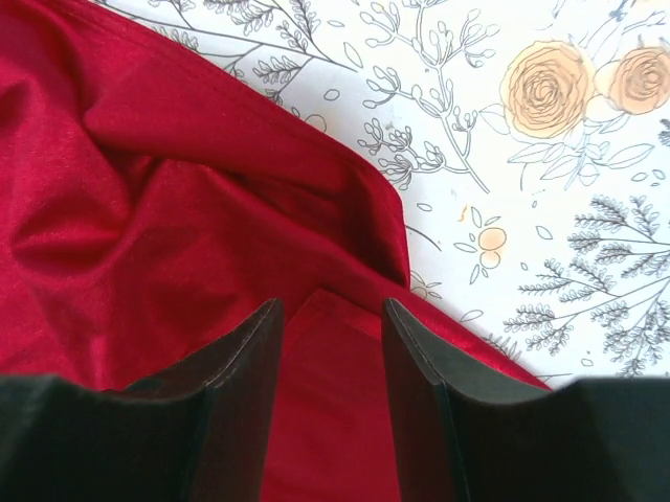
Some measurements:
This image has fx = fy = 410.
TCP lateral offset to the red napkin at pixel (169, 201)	Left 2.7 in
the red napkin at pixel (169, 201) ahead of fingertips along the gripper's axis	1.9 in
